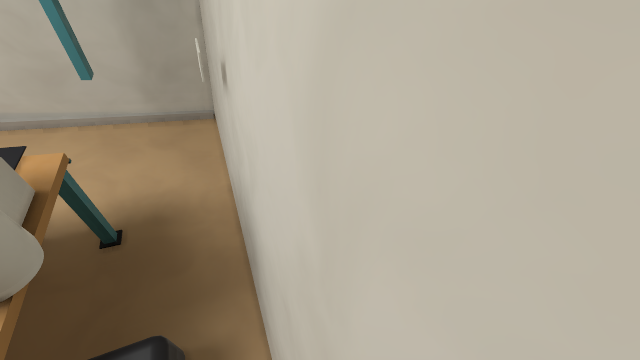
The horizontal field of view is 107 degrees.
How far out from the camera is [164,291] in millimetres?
1565

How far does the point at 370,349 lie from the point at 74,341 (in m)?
1.88

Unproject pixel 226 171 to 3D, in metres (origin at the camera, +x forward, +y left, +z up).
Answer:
(2.357, 0.918, 0.083)

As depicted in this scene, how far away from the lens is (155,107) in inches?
103.39

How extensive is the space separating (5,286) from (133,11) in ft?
7.30

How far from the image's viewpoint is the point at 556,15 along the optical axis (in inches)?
3.84

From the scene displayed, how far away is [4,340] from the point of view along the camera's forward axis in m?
0.74

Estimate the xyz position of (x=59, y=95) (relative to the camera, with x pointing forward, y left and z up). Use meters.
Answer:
(2.227, 2.416, 0.784)

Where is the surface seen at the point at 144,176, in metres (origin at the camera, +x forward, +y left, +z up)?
(2.135, 1.560, 0.031)

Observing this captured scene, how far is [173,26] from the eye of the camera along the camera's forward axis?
2.19 meters

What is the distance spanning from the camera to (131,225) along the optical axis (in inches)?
71.50

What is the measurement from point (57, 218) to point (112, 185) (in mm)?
393

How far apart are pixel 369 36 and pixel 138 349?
1.41 m

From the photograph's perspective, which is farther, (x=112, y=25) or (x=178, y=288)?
(x=112, y=25)

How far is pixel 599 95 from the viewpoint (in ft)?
0.30

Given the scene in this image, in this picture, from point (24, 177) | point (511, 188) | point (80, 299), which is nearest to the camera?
point (511, 188)

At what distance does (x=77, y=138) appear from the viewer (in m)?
2.28

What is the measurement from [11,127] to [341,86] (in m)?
3.44

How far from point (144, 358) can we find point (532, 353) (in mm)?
1362

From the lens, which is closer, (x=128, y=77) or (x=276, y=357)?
(x=276, y=357)

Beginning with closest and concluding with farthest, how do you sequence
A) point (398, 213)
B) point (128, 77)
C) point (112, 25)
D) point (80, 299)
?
point (398, 213)
point (80, 299)
point (112, 25)
point (128, 77)

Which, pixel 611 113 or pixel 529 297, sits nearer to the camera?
pixel 611 113

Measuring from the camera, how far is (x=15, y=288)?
79.0 cm
